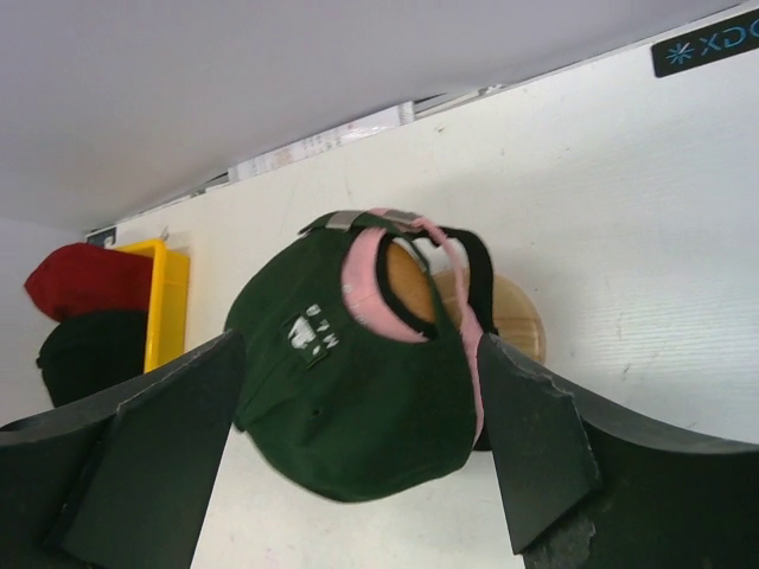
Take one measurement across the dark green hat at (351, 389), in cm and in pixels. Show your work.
Physical size ≈ 16.5 cm
Endpoints: (300, 239), (387, 494)
Size in the image = sqrt((387 - 300)^2 + (494 - 239)^2) = 269 px
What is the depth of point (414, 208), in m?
0.525
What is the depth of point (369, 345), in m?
0.248
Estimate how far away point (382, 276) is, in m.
0.264
